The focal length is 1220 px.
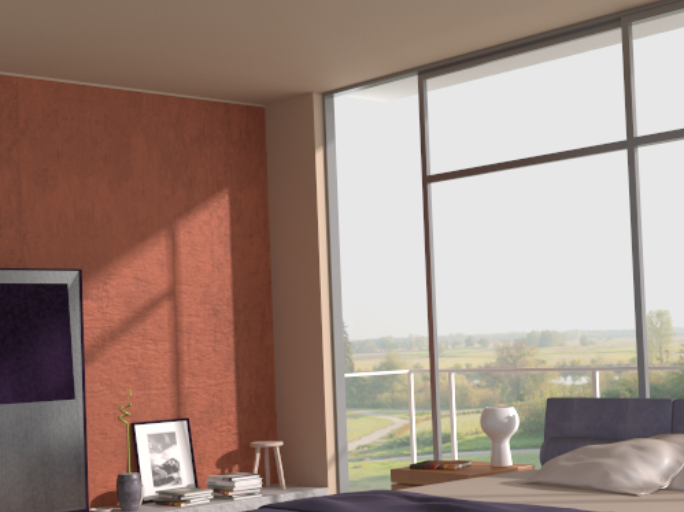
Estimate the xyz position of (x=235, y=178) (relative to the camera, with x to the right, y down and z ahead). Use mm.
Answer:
(-797, -577, 9142)

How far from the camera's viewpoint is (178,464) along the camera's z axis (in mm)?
8541

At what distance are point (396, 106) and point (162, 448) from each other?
18355 mm

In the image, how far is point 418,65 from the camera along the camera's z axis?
8196 mm

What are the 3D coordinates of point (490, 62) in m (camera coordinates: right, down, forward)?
(0.95, -1.25, 7.84)

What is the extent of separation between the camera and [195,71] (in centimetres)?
817

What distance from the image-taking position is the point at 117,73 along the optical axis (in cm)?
814

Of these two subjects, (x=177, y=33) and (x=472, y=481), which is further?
(x=177, y=33)

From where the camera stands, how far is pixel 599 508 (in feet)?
16.7

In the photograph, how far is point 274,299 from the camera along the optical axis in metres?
9.26

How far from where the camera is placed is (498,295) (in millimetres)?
25866

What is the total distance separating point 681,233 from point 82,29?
2100cm

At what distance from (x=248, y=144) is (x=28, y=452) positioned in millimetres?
3011

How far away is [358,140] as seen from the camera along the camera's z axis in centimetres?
2604

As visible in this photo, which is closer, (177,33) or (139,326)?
(177,33)

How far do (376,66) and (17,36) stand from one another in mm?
2361

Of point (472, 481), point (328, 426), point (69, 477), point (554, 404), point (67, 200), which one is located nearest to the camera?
point (472, 481)

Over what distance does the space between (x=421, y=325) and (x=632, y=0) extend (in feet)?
63.1

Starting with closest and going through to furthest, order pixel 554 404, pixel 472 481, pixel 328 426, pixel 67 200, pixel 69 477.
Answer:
pixel 472 481 → pixel 554 404 → pixel 69 477 → pixel 67 200 → pixel 328 426

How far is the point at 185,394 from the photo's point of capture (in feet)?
28.6

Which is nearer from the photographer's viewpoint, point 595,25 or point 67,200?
point 595,25

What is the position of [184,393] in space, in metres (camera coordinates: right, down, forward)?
(-1.13, 0.99, 8.70)

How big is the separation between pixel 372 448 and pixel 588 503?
20.5m
